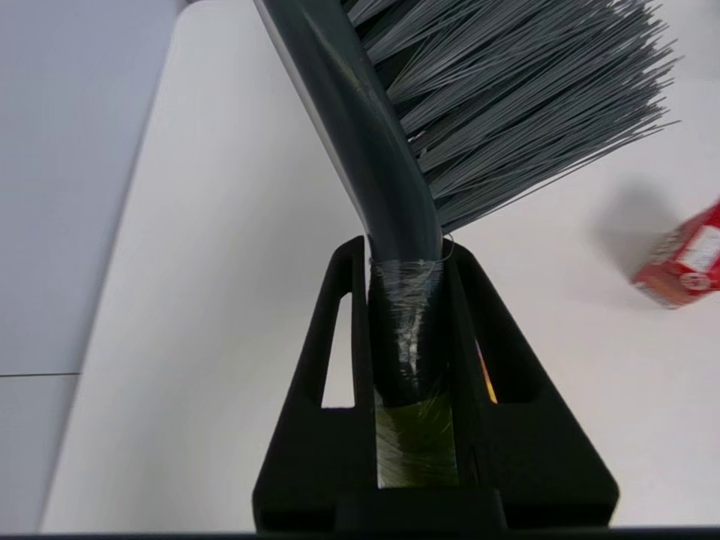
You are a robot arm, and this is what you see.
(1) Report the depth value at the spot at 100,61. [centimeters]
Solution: 45.2
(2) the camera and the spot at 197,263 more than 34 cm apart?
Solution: Yep.
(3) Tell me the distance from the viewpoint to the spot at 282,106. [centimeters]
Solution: 47.0
